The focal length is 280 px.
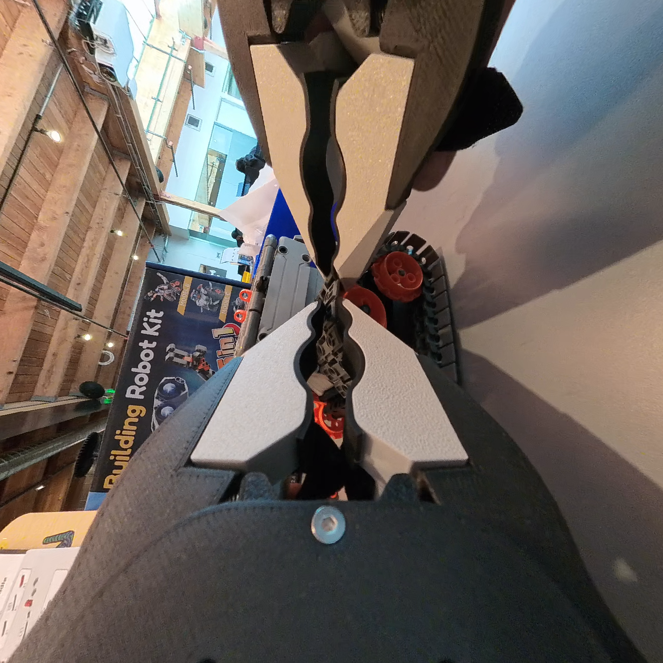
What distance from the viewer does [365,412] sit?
7.5 cm

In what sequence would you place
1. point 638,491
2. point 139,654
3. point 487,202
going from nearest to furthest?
point 139,654, point 638,491, point 487,202

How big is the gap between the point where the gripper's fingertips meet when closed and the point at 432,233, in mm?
110

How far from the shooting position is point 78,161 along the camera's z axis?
3957 millimetres

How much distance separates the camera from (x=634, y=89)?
108 mm

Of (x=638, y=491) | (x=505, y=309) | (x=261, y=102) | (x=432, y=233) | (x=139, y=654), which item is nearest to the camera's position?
(x=139, y=654)

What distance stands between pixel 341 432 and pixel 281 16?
0.18 m

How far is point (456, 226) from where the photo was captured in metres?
0.18

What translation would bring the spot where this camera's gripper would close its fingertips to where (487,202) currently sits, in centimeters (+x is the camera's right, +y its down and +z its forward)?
(9.2, -6.1, 1.3)

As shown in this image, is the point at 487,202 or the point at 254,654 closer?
the point at 254,654

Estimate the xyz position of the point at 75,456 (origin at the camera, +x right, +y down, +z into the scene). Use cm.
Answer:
(-449.6, 219.5, 487.8)

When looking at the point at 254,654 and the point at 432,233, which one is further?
the point at 432,233

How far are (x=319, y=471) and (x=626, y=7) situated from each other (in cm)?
22.0

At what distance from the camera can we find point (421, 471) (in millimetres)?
62

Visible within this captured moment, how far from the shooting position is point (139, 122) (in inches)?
182.17

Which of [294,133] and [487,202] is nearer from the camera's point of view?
[294,133]

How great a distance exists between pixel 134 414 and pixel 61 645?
33.3 centimetres

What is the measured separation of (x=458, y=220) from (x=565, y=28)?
96 mm

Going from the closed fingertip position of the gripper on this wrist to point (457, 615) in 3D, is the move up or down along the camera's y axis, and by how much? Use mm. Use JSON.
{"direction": "down", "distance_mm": 56}

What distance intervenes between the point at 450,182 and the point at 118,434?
40.2 cm

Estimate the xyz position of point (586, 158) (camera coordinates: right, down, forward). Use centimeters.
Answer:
(10.9, -7.4, 11.9)

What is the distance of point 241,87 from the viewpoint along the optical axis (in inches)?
4.29

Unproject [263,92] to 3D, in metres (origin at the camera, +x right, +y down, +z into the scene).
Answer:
(-0.026, -0.090, 0.104)

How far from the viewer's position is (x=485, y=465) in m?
0.06

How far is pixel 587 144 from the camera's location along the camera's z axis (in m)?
0.12

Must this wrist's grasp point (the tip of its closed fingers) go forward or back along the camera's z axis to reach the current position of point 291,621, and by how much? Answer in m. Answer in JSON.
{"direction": "back", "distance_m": 0.112}

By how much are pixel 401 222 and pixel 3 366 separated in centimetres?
505.9
